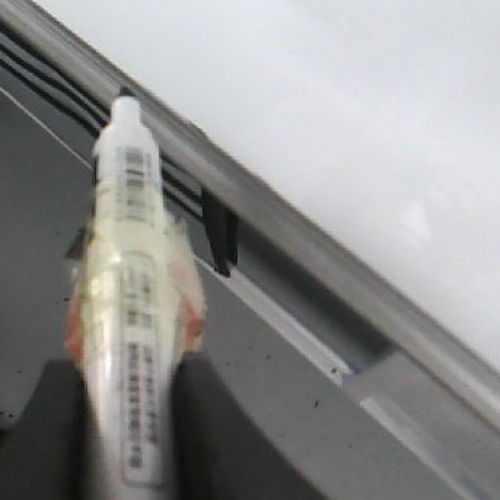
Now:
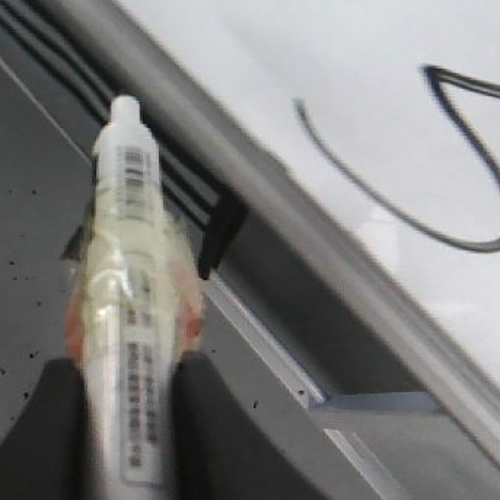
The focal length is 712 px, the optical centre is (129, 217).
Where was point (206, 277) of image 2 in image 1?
[231, 280]
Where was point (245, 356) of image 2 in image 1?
[302, 367]
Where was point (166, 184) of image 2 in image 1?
[172, 192]
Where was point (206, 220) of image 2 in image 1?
[210, 219]
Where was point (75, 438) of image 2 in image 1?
on the gripper
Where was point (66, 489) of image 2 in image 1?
on the gripper
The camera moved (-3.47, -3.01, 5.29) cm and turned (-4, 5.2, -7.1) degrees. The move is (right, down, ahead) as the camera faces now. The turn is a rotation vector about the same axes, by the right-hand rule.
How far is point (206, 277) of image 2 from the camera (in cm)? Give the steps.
Match in image 1: (231, 280)
Lens distortion: small
Without the rotation = (231, 280) rotated by (4, -5.2, 7.1) degrees = (160, 238)
Disparity in x = 160 - 206 = -46 px
Pixels from centre = 160 - 129 = 31 px
Depth = (focal length * move right - pixels from centre * move ahead) / disparity = (712 * (-3.47) - 31 * 5.29) / (-46) = (-2470.64 - 163.99) / (-46) = -2634.63 / (-46) = 57.3 cm
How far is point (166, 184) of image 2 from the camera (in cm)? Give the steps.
Match in image 1: (172, 192)
Lens distortion: small
Without the rotation = (172, 192) rotated by (4, -5.2, 7.1) degrees = (113, 144)
Disparity in x = 113 - 166 = -53 px
Pixels from centre = 113 - 129 = -16 px
Depth = (focal length * move right - pixels from centre * move ahead) / disparity = (712 * (-3.47) - (-16) * 5.29) / (-53) = (-2470.64 - (-84.64)) / (-53) = -2386 / (-53) = 45.0 cm
